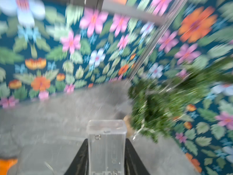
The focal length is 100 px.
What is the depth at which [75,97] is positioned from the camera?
0.51 metres

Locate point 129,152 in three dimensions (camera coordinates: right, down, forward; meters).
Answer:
(0.010, 0.046, 0.075)

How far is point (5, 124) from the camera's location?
327 mm

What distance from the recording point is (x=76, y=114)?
465mm

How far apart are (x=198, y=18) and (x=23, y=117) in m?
0.85

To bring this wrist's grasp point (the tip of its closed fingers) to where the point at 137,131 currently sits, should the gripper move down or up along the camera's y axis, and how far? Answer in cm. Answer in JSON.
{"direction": "down", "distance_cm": 7.5}

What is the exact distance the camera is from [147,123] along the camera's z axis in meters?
0.31

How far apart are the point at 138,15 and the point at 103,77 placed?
0.36 meters

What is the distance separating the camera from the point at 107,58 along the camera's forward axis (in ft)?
1.74

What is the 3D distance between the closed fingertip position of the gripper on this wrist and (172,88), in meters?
0.25

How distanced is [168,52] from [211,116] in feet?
1.21

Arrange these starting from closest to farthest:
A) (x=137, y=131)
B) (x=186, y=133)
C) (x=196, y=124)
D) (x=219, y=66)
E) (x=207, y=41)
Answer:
(x=219, y=66) < (x=137, y=131) < (x=207, y=41) < (x=196, y=124) < (x=186, y=133)

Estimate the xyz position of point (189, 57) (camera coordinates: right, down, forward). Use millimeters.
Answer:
(359, -142, 521)

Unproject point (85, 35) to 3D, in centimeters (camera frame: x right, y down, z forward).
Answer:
(-12.2, -18.7, 36.8)

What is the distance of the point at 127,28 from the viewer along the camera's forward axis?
0.46 metres

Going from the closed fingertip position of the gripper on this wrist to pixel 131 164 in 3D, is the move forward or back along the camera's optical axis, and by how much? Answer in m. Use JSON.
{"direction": "back", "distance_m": 0.027}

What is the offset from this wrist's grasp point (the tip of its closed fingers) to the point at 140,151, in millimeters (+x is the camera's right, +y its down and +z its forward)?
(123, 244, 395)

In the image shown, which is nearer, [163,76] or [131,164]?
[131,164]

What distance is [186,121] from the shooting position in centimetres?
60.0

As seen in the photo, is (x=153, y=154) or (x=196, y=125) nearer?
(x=153, y=154)

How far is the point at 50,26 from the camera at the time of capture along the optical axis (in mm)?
285

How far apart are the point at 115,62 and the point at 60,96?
0.35 meters

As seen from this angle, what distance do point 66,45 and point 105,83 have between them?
0.36m

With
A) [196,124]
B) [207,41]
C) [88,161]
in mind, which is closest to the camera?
[88,161]

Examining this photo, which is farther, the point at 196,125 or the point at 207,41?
the point at 196,125

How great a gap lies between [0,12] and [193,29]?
27.28 inches

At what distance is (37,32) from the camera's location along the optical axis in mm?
277
